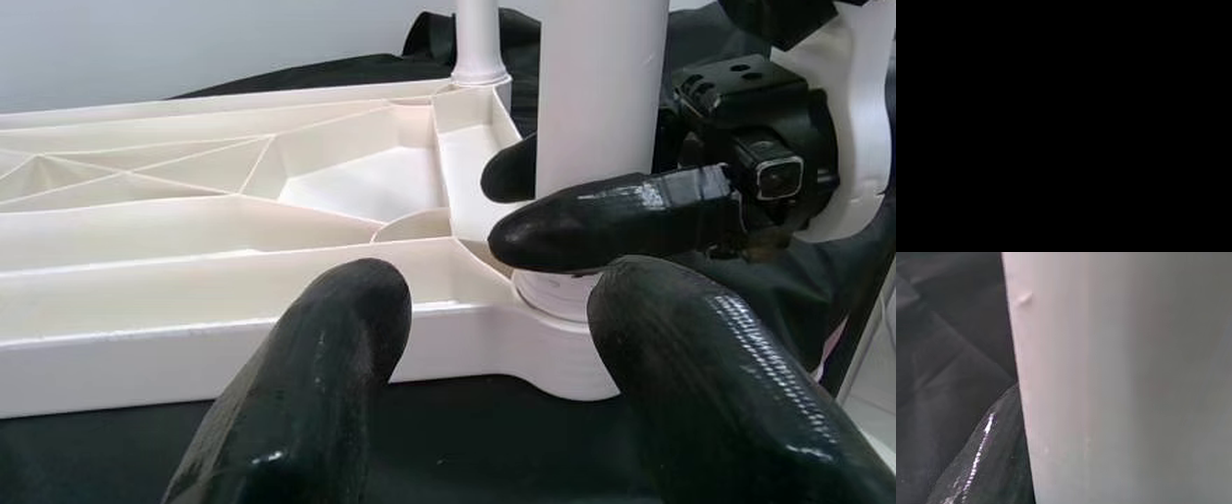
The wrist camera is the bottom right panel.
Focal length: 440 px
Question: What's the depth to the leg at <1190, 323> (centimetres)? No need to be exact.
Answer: 5

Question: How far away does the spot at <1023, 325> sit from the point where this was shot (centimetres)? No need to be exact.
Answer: 6

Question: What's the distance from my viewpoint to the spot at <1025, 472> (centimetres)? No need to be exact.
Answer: 6

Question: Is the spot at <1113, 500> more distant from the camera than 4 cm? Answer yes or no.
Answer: yes

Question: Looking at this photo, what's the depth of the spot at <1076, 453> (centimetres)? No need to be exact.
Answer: 6

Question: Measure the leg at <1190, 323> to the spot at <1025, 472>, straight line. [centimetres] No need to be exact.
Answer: 3

